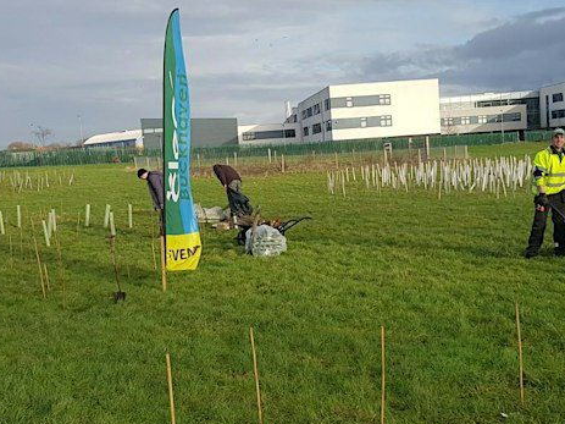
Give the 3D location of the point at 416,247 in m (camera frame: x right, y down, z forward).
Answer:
(2.12, 0.56, 11.72)

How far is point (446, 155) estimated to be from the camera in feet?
115

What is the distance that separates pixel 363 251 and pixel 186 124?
3.73 meters

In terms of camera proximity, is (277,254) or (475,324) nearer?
(475,324)

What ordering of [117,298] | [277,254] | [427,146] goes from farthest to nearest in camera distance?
1. [427,146]
2. [277,254]
3. [117,298]

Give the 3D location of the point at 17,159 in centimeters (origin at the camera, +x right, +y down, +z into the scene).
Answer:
(-1985, -392, 5802)

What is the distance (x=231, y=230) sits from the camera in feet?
48.0

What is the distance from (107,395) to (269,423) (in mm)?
1409

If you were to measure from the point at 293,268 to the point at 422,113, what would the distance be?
61369 mm

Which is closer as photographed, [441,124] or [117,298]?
[117,298]

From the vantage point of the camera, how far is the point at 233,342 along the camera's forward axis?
684 cm

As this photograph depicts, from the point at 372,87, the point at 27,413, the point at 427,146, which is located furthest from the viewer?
the point at 372,87

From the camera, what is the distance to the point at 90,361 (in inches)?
256

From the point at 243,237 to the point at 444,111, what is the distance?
69811mm

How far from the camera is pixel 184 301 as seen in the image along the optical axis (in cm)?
883

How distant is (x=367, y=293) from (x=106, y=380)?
3510 millimetres

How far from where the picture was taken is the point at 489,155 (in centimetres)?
4013

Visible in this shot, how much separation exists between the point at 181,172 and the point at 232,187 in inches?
191

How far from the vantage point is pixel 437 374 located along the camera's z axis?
5515 millimetres

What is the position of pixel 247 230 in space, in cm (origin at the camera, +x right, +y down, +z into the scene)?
(-58, 31, 1262)

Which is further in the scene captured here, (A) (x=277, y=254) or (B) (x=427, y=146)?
(B) (x=427, y=146)

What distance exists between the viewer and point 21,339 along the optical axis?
7.50 meters

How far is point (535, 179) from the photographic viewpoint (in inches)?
388
